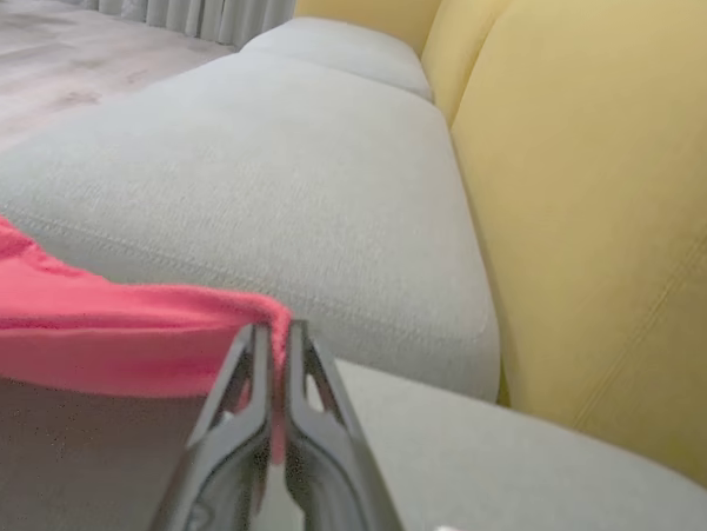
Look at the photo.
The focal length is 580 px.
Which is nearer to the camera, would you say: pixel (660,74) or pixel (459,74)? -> pixel (660,74)
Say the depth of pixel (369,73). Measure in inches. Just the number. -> 59.3
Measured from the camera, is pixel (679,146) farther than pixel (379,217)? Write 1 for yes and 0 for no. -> 0
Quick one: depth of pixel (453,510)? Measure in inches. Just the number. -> 10.8
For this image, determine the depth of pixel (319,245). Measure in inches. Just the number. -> 21.1
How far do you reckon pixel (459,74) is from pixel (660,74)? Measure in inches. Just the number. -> 41.2
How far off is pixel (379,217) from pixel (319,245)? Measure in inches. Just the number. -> 4.6
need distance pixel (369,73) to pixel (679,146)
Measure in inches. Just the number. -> 44.5
